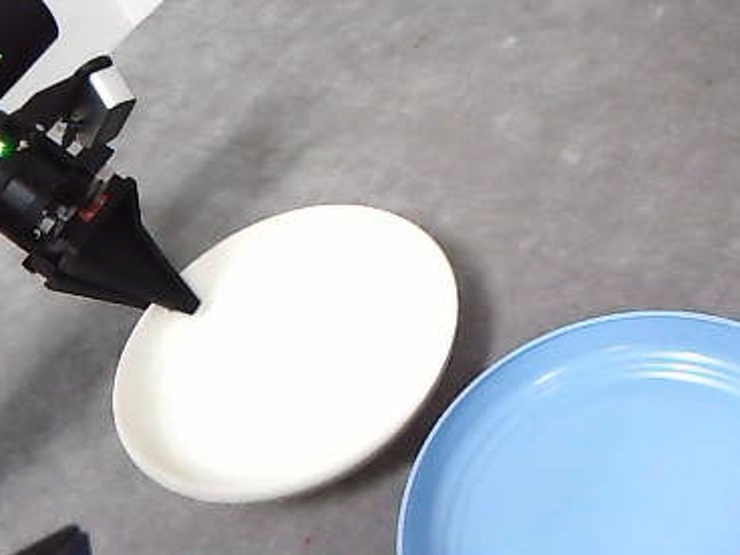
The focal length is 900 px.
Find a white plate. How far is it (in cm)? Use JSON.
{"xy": [256, 397], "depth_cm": 49.3}
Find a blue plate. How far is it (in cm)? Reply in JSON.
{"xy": [596, 487], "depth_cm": 39.4}
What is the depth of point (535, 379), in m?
0.43
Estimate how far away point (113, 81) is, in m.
0.50
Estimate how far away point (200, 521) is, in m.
0.47
